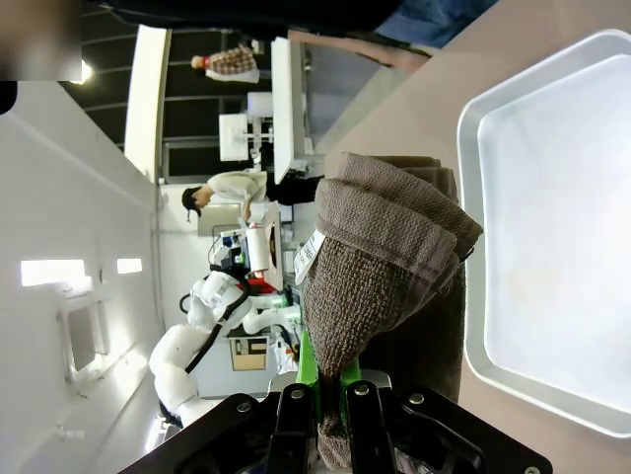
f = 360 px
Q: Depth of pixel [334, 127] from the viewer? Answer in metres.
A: Roughly 3.695 metres.
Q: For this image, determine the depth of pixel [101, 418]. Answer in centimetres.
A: The camera is 255.9 centimetres from pixel [101, 418].
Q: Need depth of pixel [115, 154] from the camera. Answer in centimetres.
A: Depth: 367.6 centimetres.
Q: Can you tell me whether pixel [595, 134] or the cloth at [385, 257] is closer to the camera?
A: The cloth at [385, 257].
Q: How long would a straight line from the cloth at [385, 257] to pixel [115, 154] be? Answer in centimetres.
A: Just about 440.0 centimetres.
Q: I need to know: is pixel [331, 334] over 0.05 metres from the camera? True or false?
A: true
